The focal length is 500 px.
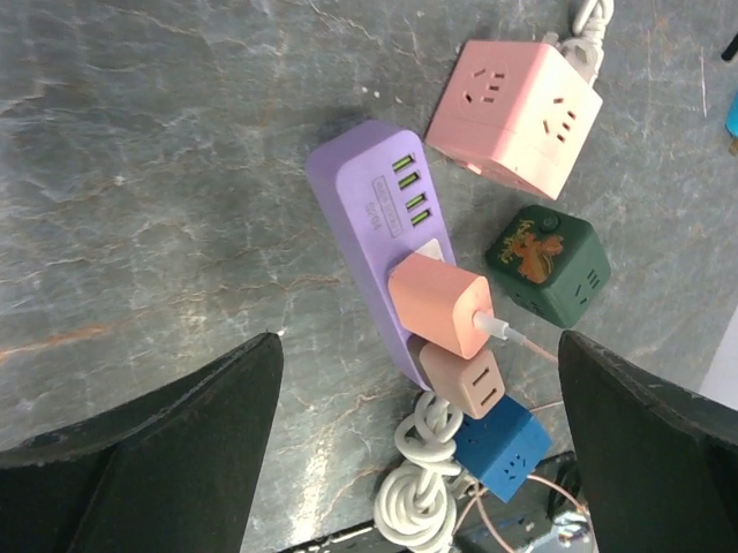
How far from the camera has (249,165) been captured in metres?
0.23

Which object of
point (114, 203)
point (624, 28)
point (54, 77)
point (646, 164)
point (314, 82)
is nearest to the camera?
point (54, 77)

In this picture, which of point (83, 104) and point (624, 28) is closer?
point (83, 104)

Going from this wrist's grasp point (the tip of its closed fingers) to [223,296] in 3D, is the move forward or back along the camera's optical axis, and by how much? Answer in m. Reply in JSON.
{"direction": "forward", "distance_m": 0.097}

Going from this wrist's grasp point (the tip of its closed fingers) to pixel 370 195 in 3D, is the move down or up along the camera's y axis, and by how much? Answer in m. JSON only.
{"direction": "up", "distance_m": 0.057}

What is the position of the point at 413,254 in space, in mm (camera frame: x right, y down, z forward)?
(23, -11, 250)

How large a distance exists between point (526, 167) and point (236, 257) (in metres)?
0.15

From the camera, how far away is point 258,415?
0.13 m

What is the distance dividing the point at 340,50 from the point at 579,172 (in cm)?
21.4

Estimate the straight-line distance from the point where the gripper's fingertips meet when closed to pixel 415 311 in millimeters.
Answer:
97

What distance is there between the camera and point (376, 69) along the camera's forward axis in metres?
0.24

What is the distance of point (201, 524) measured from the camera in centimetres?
9.8

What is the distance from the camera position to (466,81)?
9.97 inches

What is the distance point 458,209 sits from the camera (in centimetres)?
30.7

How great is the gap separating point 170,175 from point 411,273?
113 mm

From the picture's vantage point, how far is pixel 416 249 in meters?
0.26

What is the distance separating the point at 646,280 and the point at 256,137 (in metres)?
0.43

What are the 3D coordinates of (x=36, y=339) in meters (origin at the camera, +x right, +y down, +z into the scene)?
(-0.130, 0.025, 0.210)

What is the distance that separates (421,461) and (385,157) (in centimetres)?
19.5

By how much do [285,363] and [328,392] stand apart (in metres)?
0.04

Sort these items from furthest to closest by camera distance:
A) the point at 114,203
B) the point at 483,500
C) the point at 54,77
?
1. the point at 483,500
2. the point at 114,203
3. the point at 54,77

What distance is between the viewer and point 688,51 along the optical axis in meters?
0.38

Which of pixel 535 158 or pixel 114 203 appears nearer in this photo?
pixel 114 203

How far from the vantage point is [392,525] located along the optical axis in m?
0.34

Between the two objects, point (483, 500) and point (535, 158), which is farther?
point (483, 500)

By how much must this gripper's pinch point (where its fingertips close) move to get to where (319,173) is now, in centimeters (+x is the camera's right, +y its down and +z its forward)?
(-3.6, -6.6, 8.2)

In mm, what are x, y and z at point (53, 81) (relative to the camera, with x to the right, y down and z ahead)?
(-107, -67, 183)
